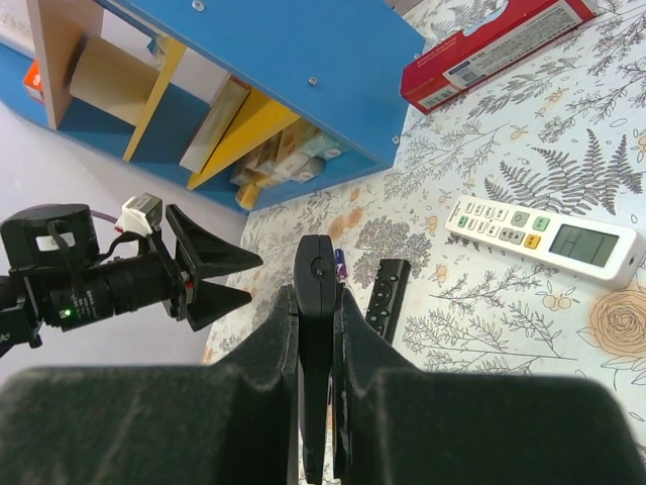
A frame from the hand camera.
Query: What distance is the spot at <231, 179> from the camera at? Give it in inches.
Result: 34.2 inches
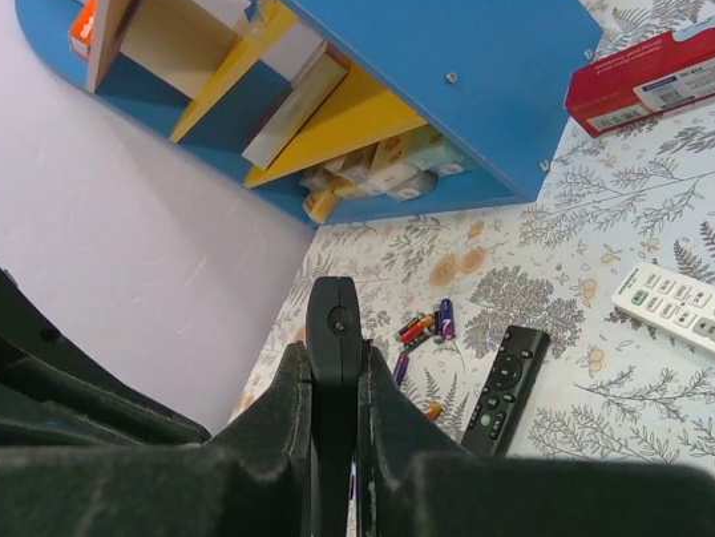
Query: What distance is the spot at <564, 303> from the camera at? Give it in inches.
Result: 16.2 inches
